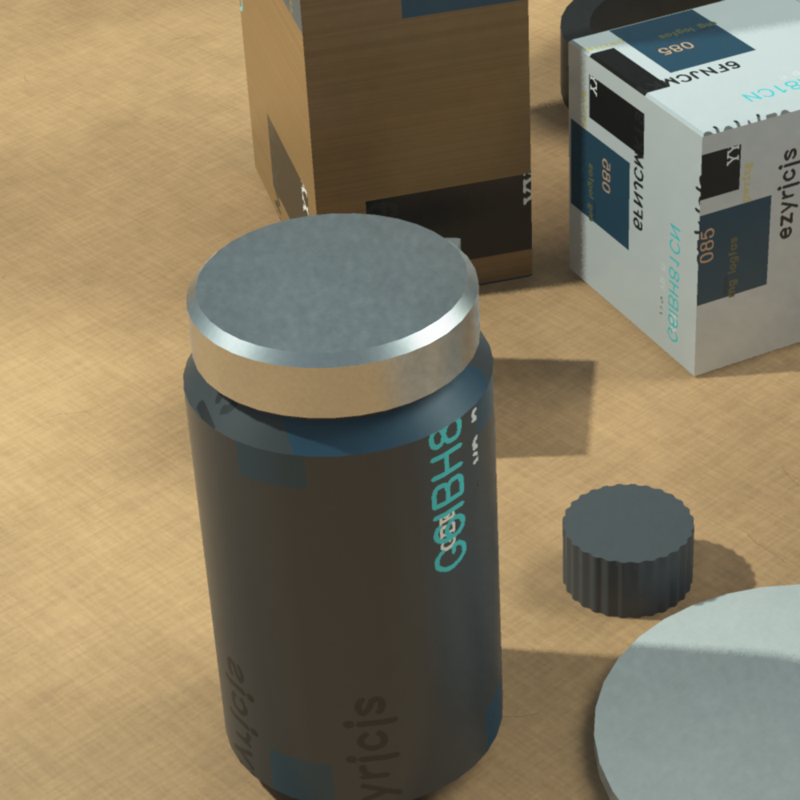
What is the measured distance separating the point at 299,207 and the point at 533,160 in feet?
0.329

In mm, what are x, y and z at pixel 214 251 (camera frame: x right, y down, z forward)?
(-57, -45, 661)

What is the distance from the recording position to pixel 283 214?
665 millimetres

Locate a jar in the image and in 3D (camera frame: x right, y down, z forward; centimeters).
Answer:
(348,504), at (-1.0, 2.0, 40.8)

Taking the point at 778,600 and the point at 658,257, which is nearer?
the point at 778,600

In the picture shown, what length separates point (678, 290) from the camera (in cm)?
58.4

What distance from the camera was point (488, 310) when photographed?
62.5cm

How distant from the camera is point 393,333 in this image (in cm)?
39.9

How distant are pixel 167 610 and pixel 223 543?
0.313 ft

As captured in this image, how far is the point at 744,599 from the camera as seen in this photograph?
0.505 metres

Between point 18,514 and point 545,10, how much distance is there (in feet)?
1.102

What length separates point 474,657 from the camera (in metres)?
0.445

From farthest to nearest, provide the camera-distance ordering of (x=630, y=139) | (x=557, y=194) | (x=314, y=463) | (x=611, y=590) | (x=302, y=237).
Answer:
(x=557, y=194), (x=630, y=139), (x=611, y=590), (x=302, y=237), (x=314, y=463)

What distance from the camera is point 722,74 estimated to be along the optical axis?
1.894 feet

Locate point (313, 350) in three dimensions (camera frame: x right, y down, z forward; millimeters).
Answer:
(-16, -9, 395)

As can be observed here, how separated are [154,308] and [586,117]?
13.8 cm

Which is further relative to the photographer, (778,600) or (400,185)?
(400,185)

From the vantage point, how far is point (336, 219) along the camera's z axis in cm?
43.5
